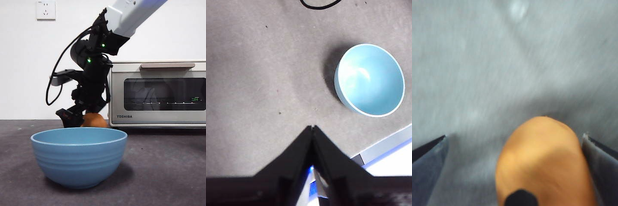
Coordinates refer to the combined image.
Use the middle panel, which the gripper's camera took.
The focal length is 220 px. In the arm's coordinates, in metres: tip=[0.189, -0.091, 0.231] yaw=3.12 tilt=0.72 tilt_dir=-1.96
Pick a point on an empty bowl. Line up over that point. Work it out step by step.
Empty bowl: pixel (370, 80)
Spot straight below the gripper: (267, 152)
Offset right in the picture ≈ 0.176 m
Offset up in the picture ≈ 0.125 m
Picture right, in the arm's axes = (cos(yaw), sin(yaw)) = (cos(3.12), sin(3.12)) = (-1.000, 0.022)
Picture up, in the arm's axes = (-sin(yaw), cos(yaw)) = (-0.022, -1.000)
Move = offset right × picture right + offset up × picture up = 0.176 × (-1.000, 0.022) + 0.125 × (-0.022, -1.000) = (-0.179, -0.121) m
New position = tip + move = (0.189, -0.091) + (-0.179, -0.121) = (0.010, -0.212) m
Length of the move = √((-0.179)² + (-0.121)²) = 0.216 m
Lined up before moving (within 0.02 m)? 0.216 ≥ 0.02, so no
